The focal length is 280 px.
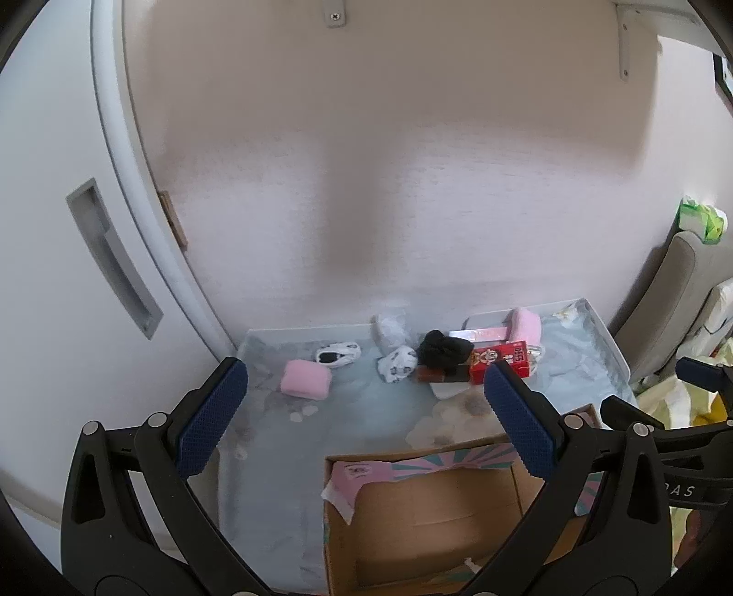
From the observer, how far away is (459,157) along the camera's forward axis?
0.261 meters

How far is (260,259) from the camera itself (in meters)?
0.350

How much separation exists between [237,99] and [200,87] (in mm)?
48

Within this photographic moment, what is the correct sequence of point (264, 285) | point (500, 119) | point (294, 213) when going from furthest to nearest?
1. point (264, 285)
2. point (294, 213)
3. point (500, 119)

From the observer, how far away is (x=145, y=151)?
0.226 meters

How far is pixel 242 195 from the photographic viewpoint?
287mm

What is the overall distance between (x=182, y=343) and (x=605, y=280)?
70.1cm

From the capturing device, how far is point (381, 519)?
24.9cm

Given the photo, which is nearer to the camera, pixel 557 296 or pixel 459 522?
pixel 459 522

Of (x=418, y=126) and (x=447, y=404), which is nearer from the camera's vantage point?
(x=418, y=126)

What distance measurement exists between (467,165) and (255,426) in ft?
1.443

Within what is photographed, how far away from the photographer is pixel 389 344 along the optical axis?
0.440 metres

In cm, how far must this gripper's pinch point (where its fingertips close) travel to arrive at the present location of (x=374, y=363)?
31.0

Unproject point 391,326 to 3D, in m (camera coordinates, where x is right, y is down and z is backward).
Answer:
(0.039, 0.054, -0.427)

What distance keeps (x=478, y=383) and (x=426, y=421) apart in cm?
9.4

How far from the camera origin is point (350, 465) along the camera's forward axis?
0.795ft

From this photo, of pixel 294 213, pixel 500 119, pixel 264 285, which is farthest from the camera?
pixel 264 285

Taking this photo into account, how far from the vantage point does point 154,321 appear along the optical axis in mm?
276

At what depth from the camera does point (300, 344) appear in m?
0.459

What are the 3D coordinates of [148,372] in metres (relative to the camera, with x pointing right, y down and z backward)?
(-0.261, 0.098, -0.250)

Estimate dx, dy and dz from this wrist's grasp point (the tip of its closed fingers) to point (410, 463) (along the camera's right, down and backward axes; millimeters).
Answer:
(46, 141, -115)

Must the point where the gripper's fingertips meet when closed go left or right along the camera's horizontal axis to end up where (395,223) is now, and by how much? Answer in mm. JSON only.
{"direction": "right", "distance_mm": 35}

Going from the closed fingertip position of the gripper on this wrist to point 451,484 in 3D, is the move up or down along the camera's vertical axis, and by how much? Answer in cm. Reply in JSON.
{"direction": "down", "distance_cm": 20.4}

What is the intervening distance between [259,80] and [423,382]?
0.434m

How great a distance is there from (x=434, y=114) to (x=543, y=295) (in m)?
0.327

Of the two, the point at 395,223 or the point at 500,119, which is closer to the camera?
the point at 500,119

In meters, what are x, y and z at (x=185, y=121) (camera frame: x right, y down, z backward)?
(-0.195, -0.184, -0.215)
